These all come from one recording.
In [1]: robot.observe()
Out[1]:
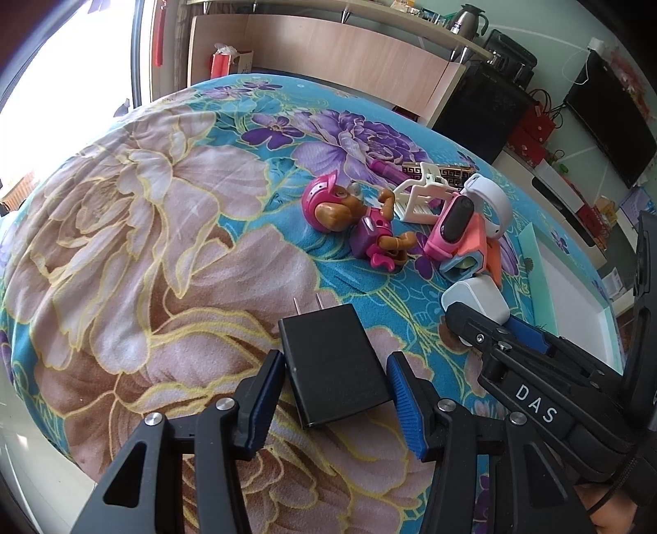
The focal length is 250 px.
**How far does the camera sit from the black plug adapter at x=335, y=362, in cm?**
10.2 cm

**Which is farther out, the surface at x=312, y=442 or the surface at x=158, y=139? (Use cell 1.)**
the surface at x=158, y=139

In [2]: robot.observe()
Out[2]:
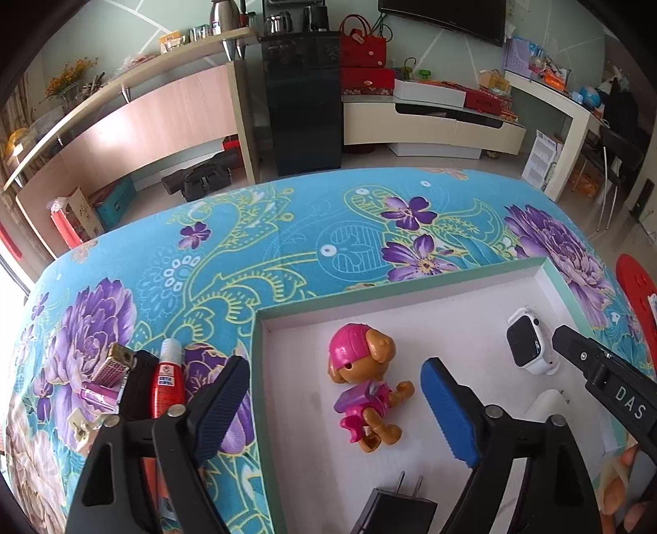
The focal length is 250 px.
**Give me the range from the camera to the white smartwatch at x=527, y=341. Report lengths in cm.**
15.1 cm

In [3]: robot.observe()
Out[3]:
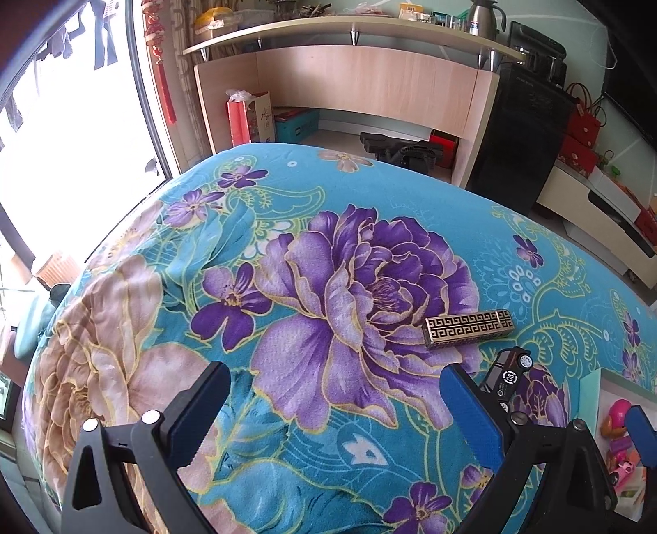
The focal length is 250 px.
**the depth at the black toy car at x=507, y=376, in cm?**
13.1 cm

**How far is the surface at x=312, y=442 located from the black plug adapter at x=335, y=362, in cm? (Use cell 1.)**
4.4 cm

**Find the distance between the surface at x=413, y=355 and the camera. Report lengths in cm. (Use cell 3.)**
17.1 cm

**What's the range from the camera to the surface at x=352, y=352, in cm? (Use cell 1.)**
10.6 cm

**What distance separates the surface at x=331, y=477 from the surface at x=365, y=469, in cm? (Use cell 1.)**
1.8 cm

